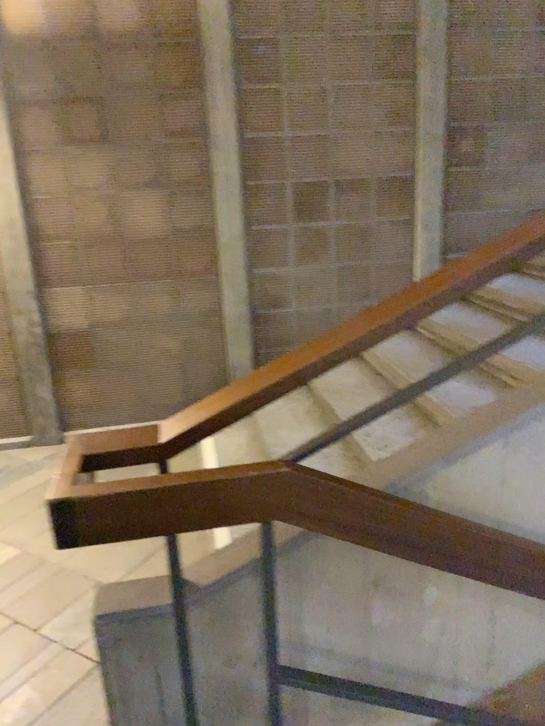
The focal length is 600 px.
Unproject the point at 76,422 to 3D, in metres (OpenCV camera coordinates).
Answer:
(-1.19, 0.41, 3.67)

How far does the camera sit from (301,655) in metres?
1.55

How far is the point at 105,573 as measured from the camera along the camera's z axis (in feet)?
7.86

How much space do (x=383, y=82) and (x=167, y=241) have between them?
1.53 m

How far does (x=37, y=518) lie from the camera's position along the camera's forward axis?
2871 millimetres

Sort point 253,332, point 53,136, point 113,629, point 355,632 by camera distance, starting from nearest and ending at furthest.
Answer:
point 113,629, point 355,632, point 53,136, point 253,332

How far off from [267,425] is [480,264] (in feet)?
5.66

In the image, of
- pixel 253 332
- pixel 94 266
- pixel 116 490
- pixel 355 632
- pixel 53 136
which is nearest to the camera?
pixel 116 490

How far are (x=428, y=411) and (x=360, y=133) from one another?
185 cm

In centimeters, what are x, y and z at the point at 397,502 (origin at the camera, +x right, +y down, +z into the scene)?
(28, 32, 132)

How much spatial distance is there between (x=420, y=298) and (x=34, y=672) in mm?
1685

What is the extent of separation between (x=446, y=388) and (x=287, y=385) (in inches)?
52.7

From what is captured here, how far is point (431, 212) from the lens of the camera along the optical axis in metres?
3.65

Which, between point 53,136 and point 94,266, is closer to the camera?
point 53,136

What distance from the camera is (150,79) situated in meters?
3.24

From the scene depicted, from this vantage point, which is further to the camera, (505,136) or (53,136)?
(505,136)

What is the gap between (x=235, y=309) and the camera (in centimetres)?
365

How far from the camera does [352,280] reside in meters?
3.73

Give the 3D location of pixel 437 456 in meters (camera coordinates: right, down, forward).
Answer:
(0.41, 0.25, 1.50)

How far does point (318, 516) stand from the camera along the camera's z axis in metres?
1.25

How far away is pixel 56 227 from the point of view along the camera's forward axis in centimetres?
338

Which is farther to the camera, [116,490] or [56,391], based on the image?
[56,391]

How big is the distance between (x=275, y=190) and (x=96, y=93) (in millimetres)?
1092
